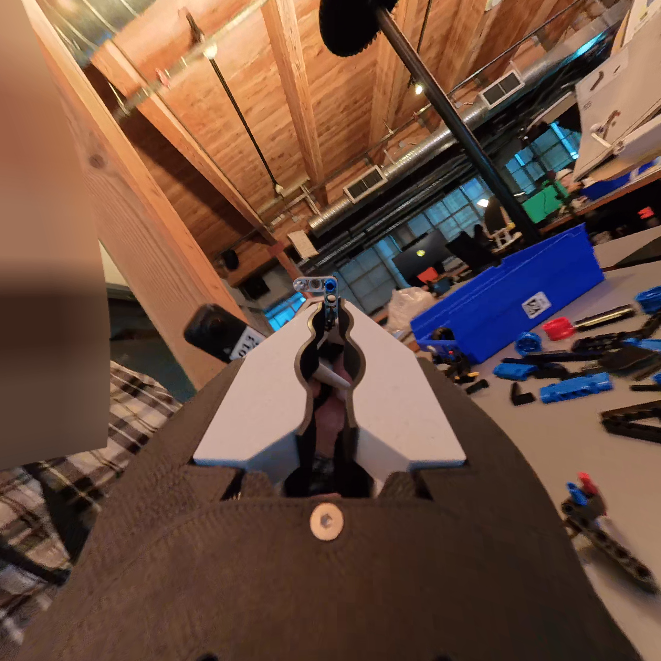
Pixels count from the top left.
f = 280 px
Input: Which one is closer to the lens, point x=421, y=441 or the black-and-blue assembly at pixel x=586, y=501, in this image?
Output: Point x=421, y=441
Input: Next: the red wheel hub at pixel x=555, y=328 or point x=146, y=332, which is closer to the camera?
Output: The red wheel hub at pixel x=555, y=328
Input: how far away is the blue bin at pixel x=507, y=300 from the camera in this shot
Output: 45.9 centimeters
